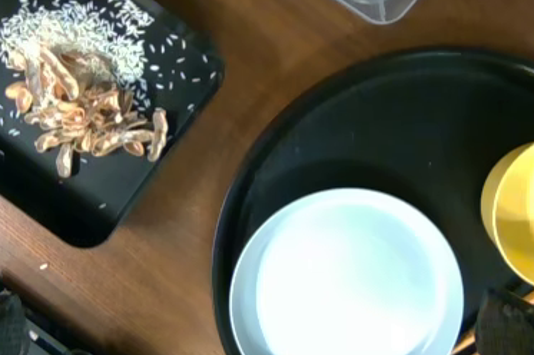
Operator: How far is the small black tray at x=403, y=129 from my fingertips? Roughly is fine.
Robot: 31 cm
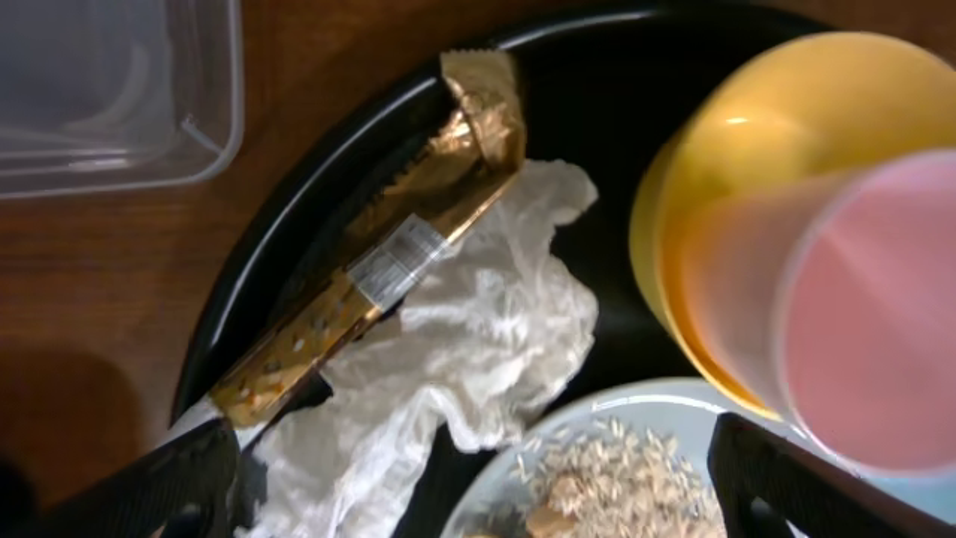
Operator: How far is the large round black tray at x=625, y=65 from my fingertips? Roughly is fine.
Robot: 15 cm
